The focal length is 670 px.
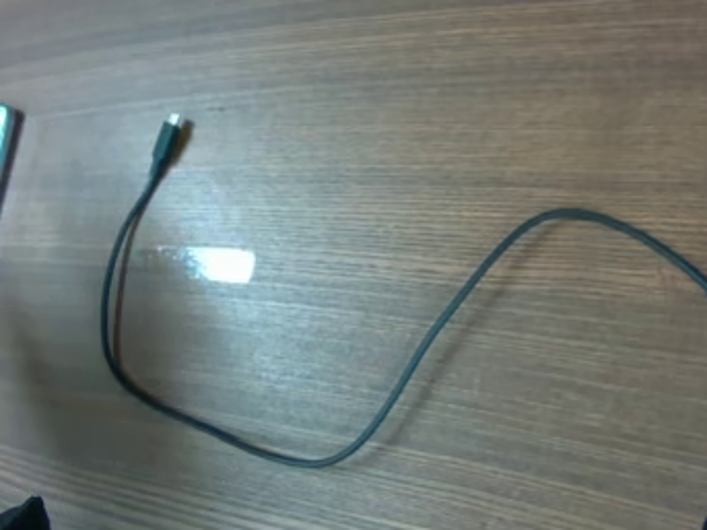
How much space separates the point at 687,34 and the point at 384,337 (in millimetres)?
205

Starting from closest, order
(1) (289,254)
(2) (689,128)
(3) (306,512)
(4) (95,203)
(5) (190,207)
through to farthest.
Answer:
1. (2) (689,128)
2. (3) (306,512)
3. (1) (289,254)
4. (5) (190,207)
5. (4) (95,203)

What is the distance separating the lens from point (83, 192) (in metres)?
0.445

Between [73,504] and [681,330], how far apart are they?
0.346 metres

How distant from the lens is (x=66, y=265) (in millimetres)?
436

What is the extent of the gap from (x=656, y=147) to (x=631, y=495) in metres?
0.158

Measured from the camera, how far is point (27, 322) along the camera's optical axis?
438 mm

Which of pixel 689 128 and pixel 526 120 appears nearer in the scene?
pixel 689 128

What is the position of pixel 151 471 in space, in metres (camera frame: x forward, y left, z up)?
(0.376, 0.114, -0.117)

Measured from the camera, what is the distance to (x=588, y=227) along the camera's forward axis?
0.312 meters

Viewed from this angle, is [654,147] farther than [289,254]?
No

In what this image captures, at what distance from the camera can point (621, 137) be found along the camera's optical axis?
31.6cm

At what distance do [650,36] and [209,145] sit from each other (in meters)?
0.250

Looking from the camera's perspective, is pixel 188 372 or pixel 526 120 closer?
pixel 526 120

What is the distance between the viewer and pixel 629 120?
0.316m

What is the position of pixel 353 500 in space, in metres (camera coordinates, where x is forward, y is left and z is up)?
(0.326, 0.000, -0.117)

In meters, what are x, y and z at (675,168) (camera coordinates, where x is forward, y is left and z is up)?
(0.303, -0.147, 0.044)

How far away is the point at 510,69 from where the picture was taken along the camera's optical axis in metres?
0.346

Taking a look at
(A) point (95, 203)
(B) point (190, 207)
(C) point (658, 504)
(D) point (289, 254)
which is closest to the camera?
(C) point (658, 504)

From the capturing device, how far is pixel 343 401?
34.1 centimetres

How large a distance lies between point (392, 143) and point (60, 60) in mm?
268

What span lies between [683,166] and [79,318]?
35.3 cm

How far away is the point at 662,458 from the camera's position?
278mm
